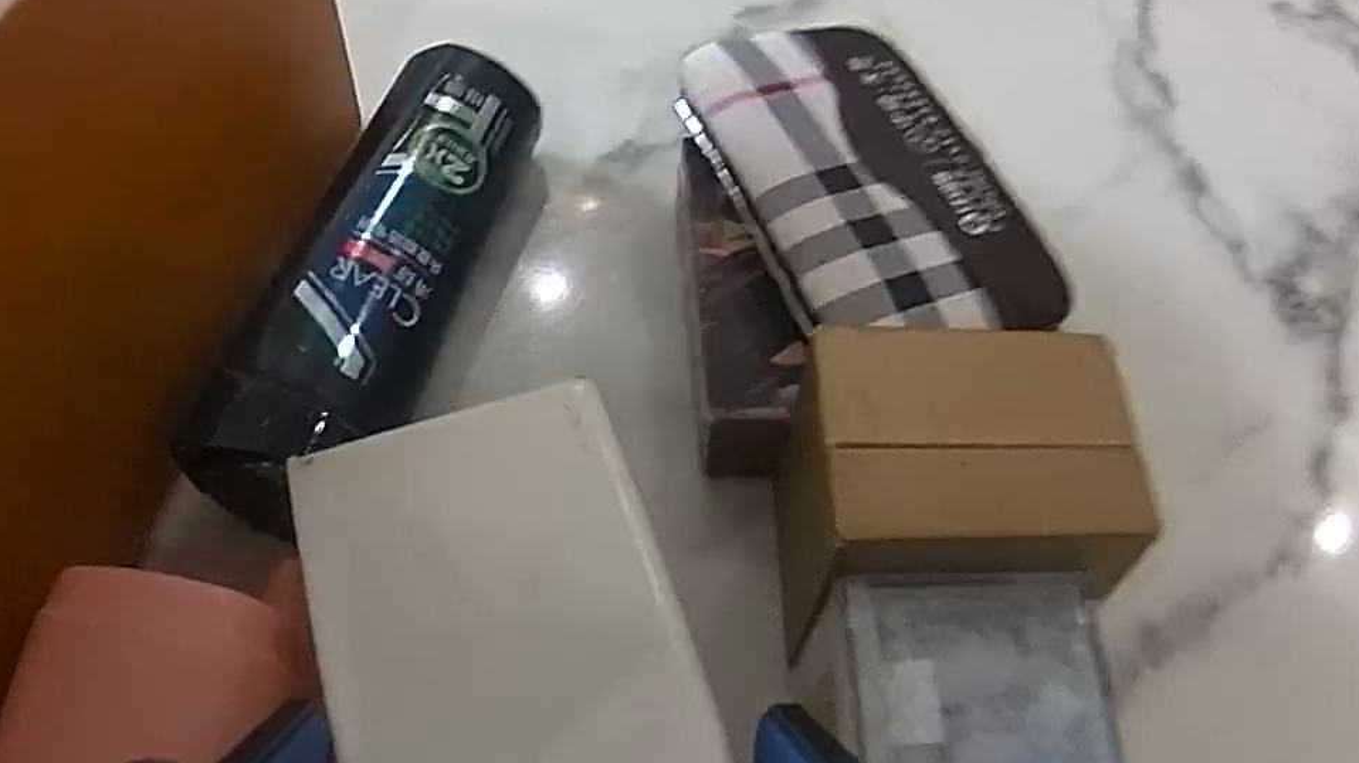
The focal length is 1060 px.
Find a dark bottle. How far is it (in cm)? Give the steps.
Location: (380, 270)
Endpoints: (298, 248), (445, 340)
Apparent size = sqrt((445 - 298)^2 + (340 - 248)^2) = 173 px
Physical size ≈ 3.9 cm
Distance from the camera = focal length * physical size / apparent size = 1060 * 3.9 / 173 = 23.9 cm
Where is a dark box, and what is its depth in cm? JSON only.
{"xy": [735, 355], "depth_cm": 22.0}
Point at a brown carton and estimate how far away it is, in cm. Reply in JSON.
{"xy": [969, 454], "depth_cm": 16.8}
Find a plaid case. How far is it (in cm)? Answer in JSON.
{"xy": [863, 185], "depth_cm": 21.8}
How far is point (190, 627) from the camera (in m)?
0.166
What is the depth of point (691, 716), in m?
0.121
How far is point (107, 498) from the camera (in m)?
0.210
